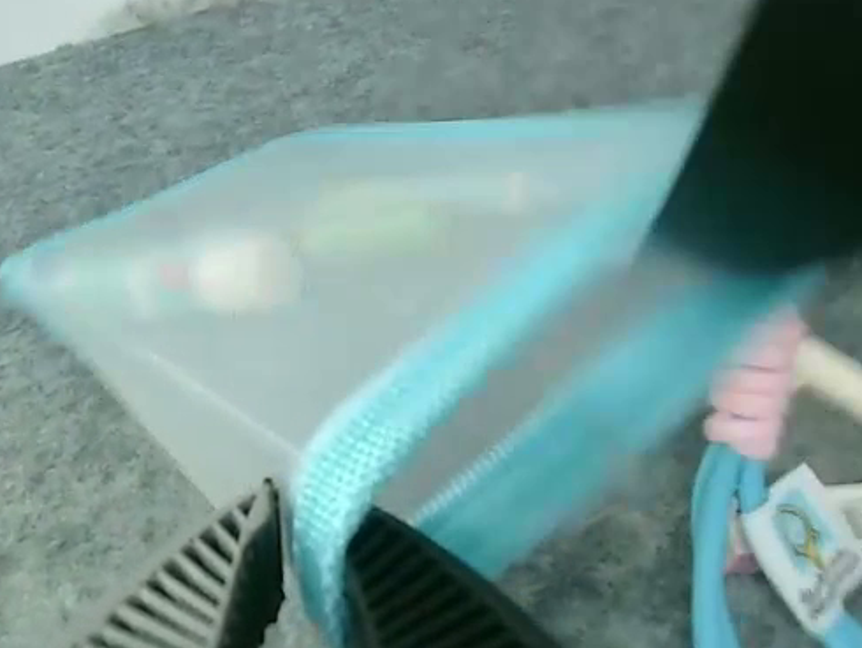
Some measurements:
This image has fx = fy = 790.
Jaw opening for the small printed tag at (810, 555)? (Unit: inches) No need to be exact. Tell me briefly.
Probably around 1 inch.
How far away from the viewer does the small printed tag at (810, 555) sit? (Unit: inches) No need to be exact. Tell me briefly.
Maybe 7 inches.
